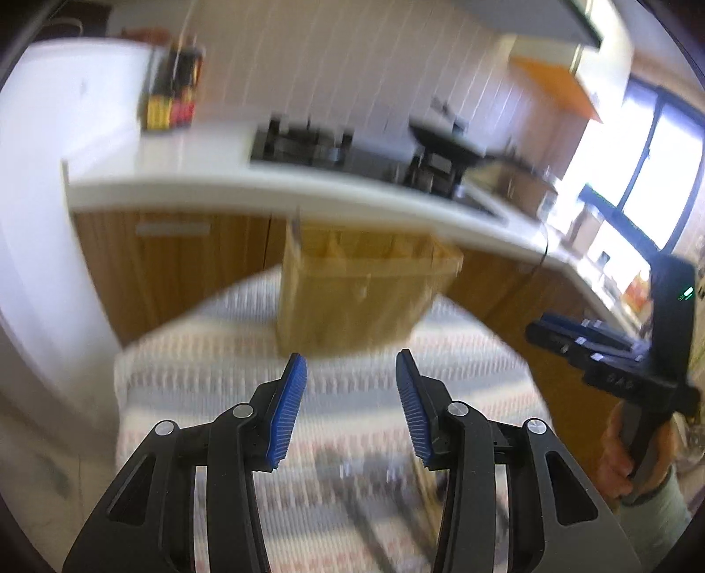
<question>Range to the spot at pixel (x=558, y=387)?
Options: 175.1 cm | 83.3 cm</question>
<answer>83.3 cm</answer>
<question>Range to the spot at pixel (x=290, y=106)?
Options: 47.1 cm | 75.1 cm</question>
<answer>75.1 cm</answer>
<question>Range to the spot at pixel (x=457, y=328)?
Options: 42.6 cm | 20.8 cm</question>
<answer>42.6 cm</answer>
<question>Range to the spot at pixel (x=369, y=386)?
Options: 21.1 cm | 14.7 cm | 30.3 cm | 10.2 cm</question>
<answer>30.3 cm</answer>
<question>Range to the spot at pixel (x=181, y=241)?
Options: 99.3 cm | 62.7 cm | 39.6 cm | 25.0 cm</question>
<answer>39.6 cm</answer>
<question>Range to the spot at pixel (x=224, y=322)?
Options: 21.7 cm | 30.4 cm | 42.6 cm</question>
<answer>30.4 cm</answer>
